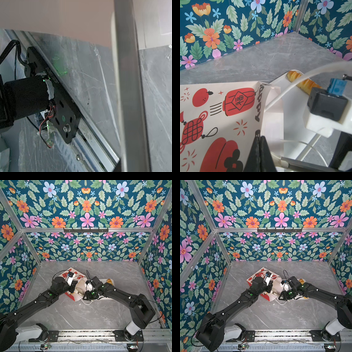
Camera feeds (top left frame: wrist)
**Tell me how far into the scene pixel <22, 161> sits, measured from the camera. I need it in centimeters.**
67.2cm.

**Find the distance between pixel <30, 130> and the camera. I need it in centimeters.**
58.9cm.

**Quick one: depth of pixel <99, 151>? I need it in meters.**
0.366m.

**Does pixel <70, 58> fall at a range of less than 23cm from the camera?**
No.

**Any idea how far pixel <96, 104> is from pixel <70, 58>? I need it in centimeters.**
9.2cm.

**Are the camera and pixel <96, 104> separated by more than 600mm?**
No.

